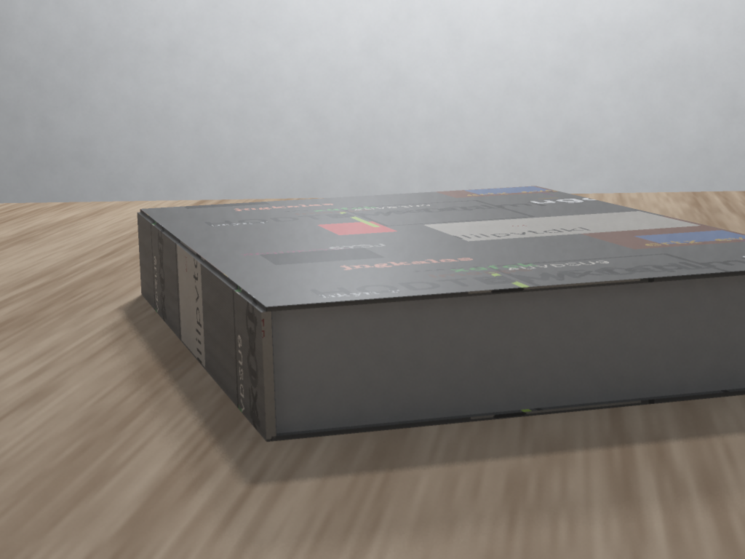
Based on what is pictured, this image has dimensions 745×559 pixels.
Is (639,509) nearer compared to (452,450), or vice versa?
(639,509)

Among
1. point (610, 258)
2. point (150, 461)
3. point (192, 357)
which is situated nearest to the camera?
point (150, 461)

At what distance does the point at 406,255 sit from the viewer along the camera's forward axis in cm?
37.3

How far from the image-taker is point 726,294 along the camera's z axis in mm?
337

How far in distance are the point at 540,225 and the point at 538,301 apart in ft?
0.326

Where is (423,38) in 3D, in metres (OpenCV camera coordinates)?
(0.093, -0.439, 2.866)

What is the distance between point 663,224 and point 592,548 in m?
0.187

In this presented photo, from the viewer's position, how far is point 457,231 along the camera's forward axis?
0.415 metres

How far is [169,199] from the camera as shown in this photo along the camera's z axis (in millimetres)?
3014

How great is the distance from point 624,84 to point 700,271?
252.2cm

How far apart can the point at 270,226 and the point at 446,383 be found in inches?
5.09

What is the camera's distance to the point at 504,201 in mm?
482

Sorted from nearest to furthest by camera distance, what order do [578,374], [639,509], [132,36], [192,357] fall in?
[639,509]
[578,374]
[192,357]
[132,36]

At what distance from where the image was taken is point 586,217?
0.437 meters

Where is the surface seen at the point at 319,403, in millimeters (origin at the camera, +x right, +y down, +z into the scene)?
(-11, 25, 316)

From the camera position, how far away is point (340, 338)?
1.034ft

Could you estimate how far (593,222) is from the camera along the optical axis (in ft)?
1.395

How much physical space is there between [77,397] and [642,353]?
0.127m

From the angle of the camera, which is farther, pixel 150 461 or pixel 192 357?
pixel 192 357

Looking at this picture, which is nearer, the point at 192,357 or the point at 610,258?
the point at 610,258

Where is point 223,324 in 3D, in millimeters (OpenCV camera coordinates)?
(-33, 10, 351)

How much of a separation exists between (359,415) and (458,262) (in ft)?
0.184

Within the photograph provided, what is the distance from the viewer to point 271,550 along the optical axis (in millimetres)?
246
